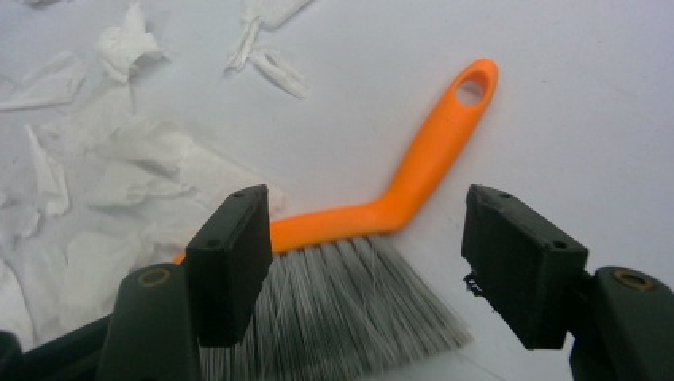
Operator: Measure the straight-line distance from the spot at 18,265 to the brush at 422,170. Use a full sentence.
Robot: The direct distance between the spot at 18,265 and the brush at 422,170 works out to 8.6 inches.
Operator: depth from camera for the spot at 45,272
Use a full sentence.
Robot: The spot at 45,272 lies at roughly 7.1 inches from the camera.
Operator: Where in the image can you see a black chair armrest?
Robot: I don't see the black chair armrest anywhere in the frame.
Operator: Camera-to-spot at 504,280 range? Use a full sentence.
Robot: From where the picture was taken, the spot at 504,280 is about 3.2 inches away.
